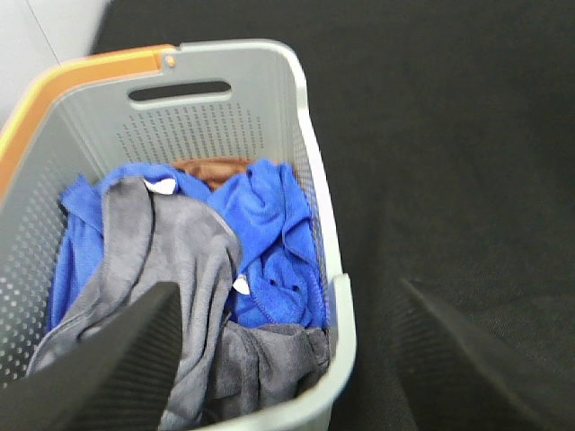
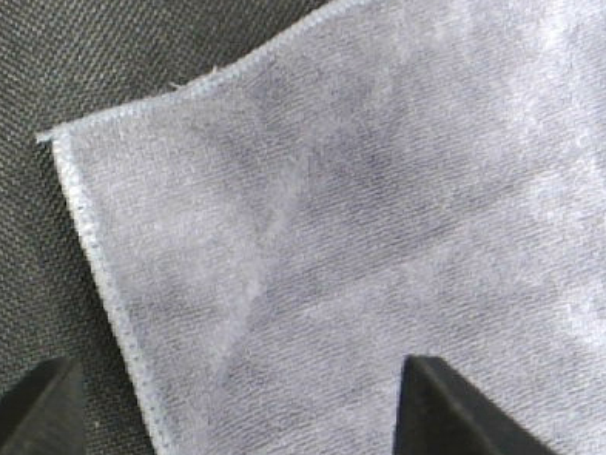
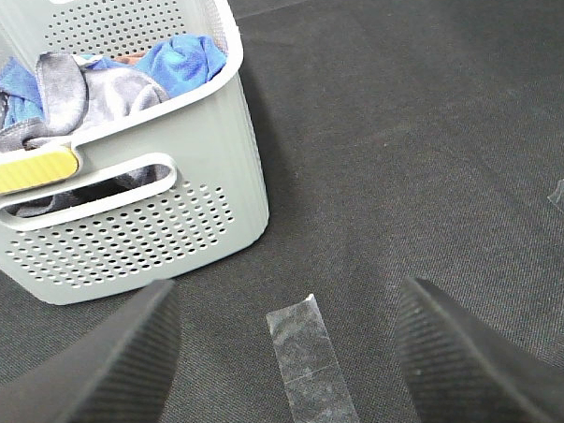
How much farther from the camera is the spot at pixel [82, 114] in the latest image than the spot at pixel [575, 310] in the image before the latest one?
0.257 m
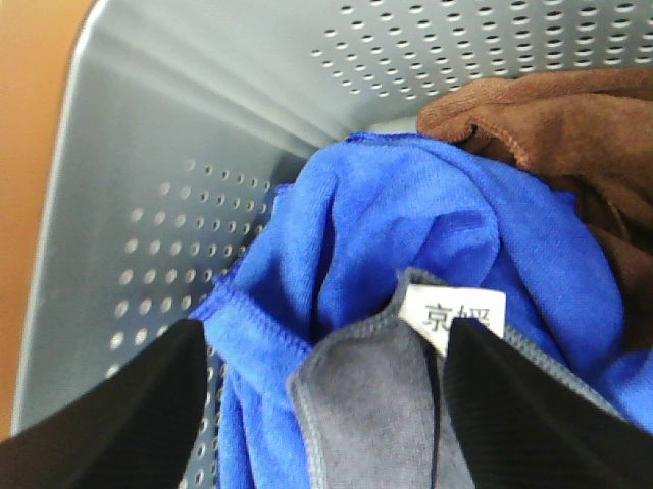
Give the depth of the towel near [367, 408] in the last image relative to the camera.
0.167 m
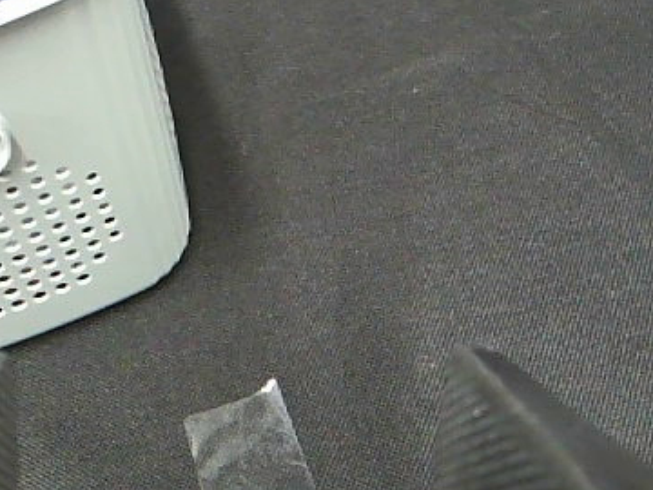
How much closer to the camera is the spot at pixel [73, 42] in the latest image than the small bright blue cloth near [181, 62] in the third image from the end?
0.201 m
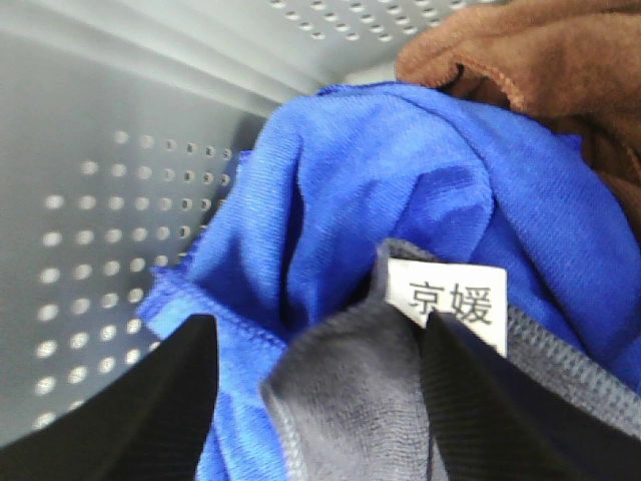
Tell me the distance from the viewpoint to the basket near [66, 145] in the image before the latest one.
0.335 m
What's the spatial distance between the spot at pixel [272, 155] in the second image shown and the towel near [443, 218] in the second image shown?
0.051 m
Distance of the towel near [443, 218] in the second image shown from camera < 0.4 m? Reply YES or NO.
YES
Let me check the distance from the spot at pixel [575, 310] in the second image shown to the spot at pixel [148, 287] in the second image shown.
0.117 m
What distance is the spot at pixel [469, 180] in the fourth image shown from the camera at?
0.187 m
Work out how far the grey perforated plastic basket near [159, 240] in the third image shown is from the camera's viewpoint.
0.383 m
